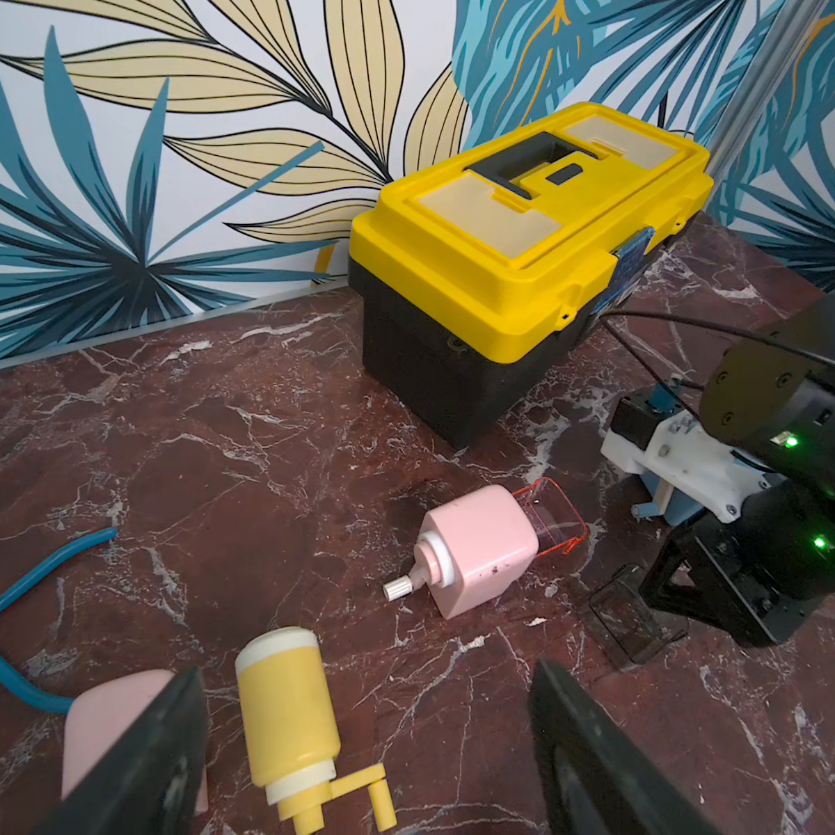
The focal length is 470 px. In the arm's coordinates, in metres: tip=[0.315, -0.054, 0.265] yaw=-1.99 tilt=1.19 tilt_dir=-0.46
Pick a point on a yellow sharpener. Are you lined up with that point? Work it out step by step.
Yellow sharpener: pixel (293, 740)
Where the gripper would land, going straight down: (337, 784)
Offset right in the picture ~ -0.024 m
Offset up in the picture ~ 0.014 m
Picture right, in the arm's axes = (cos(yaw), sin(yaw)) = (cos(-1.99), sin(-1.99)) = (-0.407, -0.913)
Picture up, in the arm's axes = (-sin(yaw), cos(yaw)) = (0.913, -0.407)
Move = offset right * picture right + offset up * picture up = -0.024 * (-0.407, -0.913) + 0.014 * (0.913, -0.407) = (0.023, 0.016) m
Goal = tip + move = (0.315, -0.054) + (0.023, 0.016) = (0.338, -0.038) m
Length of the move = sqrt(0.023**2 + 0.016**2) = 0.028 m
Lined up (within 0.02 m)? 0.028 >= 0.02, so no
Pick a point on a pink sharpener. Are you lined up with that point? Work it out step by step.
Pink sharpener: pixel (483, 537)
Where the gripper would land, going straight down: (337, 784)
Offset right in the picture ~ 0.090 m
Offset up in the picture ~ 0.122 m
Picture right, in the arm's axes = (cos(yaw), sin(yaw)) = (cos(-1.99), sin(-1.99)) = (-0.407, -0.913)
Picture up, in the arm's axes = (-sin(yaw), cos(yaw)) = (0.913, -0.407)
Move = offset right * picture right + offset up * picture up = 0.090 * (-0.407, -0.913) + 0.122 * (0.913, -0.407) = (0.075, -0.132) m
Goal = tip + move = (0.315, -0.054) + (0.075, -0.132) = (0.390, -0.186) m
Length of the move = sqrt(0.075**2 + (-0.132)**2) = 0.152 m
Lined up (within 0.02 m)? 0.152 >= 0.02, so no
